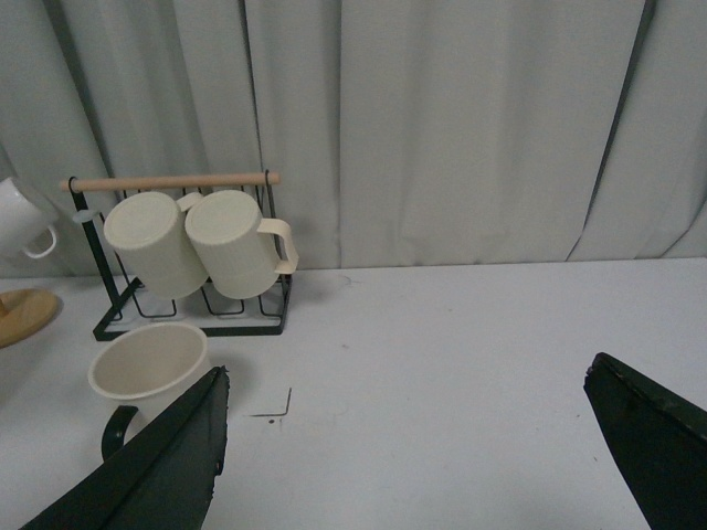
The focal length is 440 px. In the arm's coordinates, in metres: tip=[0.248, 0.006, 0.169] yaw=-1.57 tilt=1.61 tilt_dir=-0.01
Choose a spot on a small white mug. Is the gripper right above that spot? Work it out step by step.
Small white mug: at (144, 229)
Going straight down, the gripper lands: below the image
Error right in the image ~ -0.217 m
Error up in the image ~ 0.321 m
Image right, in the arm's axes = (cos(yaw), sin(yaw)) = (cos(-1.57), sin(-1.57)) = (0.001, -1.000)
Image up, in the arm's axes = (-sin(yaw), cos(yaw)) = (1.000, 0.001)
Move = error right * image right + error up * image up = -0.217 * (0.001, -1.000) + 0.321 * (1.000, 0.001) = (0.321, 0.217) m
New position = tip + move = (0.248, 0.006) + (0.321, 0.217) = (0.569, 0.223) m
Distance to move = sqrt(0.321**2 + 0.217**2) = 0.387 m
Lined up (within 0.02 m)? 0.387 >= 0.02, so no
